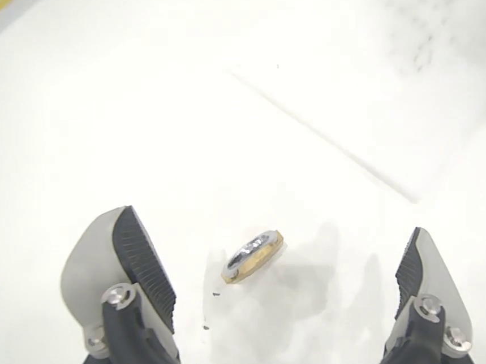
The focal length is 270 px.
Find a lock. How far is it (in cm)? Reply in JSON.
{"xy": [253, 254], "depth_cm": 19.0}
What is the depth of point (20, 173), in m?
0.208
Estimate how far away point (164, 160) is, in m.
0.215
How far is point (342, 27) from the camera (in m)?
0.250
